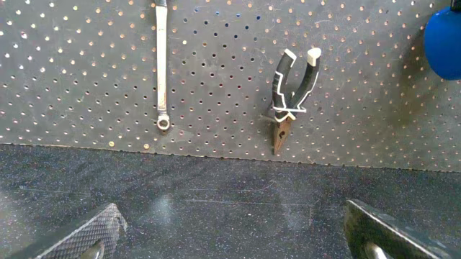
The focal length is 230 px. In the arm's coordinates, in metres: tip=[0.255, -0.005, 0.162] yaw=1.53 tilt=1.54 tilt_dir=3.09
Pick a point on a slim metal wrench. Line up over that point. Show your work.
Slim metal wrench: pixel (160, 74)
Going straight down, the gripper lands: below the image
Gap right in the image ≈ -0.099 m
Gap up in the image ≈ 0.234 m
Image right, in the arm's axes = (cos(yaw), sin(yaw)) = (cos(1.53), sin(1.53)) = (0.041, 0.999)
Image up, in the arm's axes = (-sin(yaw), cos(yaw)) = (-0.999, 0.041)
Move = gap right · image right + gap up · image up = -0.099 · (0.041, 0.999) + 0.234 · (-0.999, 0.041) = (-0.238, -0.089) m
Target = tip + move = (0.255, -0.005) + (-0.238, -0.089) = (0.017, -0.094) m
Length of the move = √((-0.238)² + (-0.089)²) = 0.254 m
Lined up to begin with (within 0.02 m)? 0.254 ≥ 0.02, so no
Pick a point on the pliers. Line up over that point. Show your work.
Pliers: pixel (287, 110)
Going straight down, the gripper lands: below the image
Gap right in the image ≈ 0.073 m
Gap up in the image ≈ 0.217 m
Image right, in the arm's axes = (cos(yaw), sin(yaw)) = (cos(1.53), sin(1.53)) = (0.041, 0.999)
Image up, in the arm's axes = (-sin(yaw), cos(yaw)) = (-0.999, 0.041)
Move = gap right · image right + gap up · image up = 0.073 · (0.041, 0.999) + 0.217 · (-0.999, 0.041) = (-0.214, 0.082) m
Target = tip + move = (0.255, -0.005) + (-0.214, 0.082) = (0.041, 0.077) m
Length of the move = √((-0.214)² + 0.082²) = 0.229 m
Lined up to begin with (within 0.02 m)? 0.229 ≥ 0.02, so no
